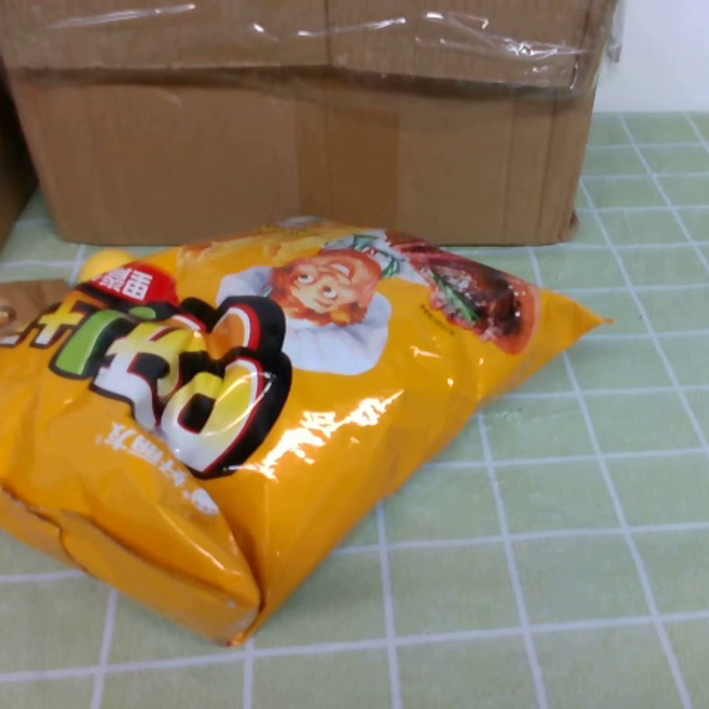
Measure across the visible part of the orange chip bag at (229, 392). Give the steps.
Physical size ≈ 18.4 cm
Edge pixels: (51, 553), (405, 236)
Size in the image = √((405 − 51)² + (553 − 236)²) = 475 px
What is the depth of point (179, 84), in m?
0.426
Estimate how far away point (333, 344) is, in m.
0.326
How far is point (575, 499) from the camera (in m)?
0.371
